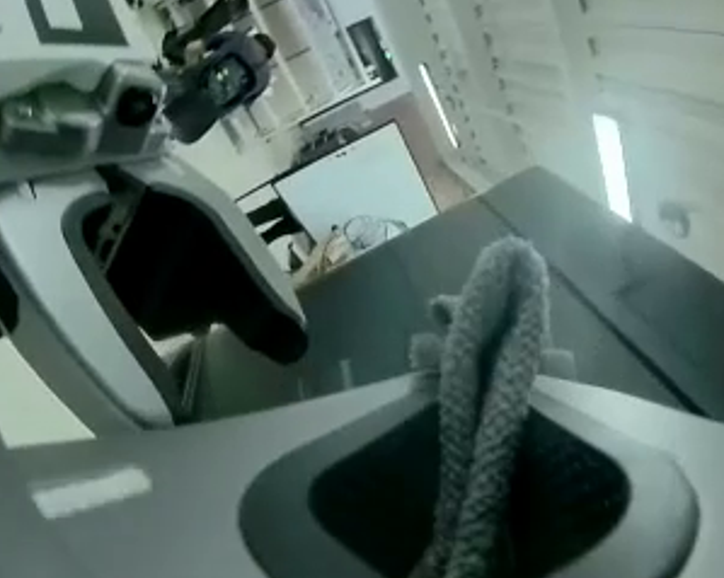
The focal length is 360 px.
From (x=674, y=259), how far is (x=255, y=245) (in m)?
0.37

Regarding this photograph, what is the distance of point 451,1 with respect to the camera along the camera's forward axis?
258.8 cm

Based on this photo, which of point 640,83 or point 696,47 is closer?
point 696,47

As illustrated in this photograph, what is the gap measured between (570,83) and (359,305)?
2122 millimetres

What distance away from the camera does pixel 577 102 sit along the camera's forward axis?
177.1 cm

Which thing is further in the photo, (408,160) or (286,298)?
(408,160)

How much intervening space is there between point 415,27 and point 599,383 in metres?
4.99

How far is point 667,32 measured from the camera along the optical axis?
3.149 ft

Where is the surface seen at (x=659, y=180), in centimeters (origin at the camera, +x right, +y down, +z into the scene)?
(171.9, -56.8, 160.1)

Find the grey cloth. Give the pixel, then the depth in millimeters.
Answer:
[490, 402], 85 millimeters

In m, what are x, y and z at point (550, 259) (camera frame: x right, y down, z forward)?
(0.193, -0.024, 0.347)

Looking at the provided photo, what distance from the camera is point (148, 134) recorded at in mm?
157

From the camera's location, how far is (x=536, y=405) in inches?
3.24

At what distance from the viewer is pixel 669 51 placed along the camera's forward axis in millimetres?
1018

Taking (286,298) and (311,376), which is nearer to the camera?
(286,298)

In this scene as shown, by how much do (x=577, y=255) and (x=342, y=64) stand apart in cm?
481.9

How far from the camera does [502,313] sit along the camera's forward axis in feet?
0.29

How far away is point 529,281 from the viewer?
8.5cm
